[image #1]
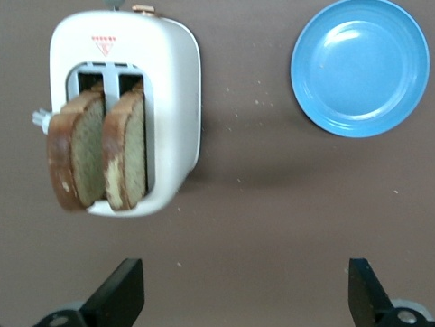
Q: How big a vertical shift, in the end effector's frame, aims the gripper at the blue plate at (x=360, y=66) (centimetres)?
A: up by 13.0 cm
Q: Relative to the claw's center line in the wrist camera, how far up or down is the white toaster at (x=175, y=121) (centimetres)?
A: up by 5.7 cm
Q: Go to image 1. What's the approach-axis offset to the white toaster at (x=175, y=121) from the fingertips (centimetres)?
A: 21.9 cm
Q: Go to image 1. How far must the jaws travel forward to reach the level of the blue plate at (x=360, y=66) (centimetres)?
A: 36.2 cm
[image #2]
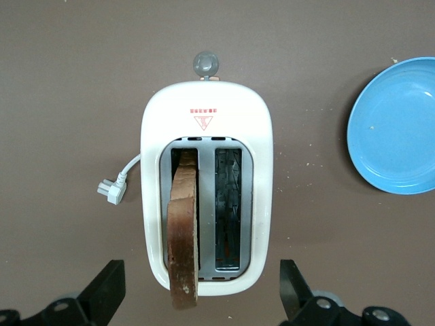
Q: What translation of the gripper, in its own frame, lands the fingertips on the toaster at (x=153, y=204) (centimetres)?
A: left by 5.4 cm / up by 1.7 cm / forward by 9.1 cm
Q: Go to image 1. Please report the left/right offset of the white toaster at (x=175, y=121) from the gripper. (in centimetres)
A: left by 9.1 cm
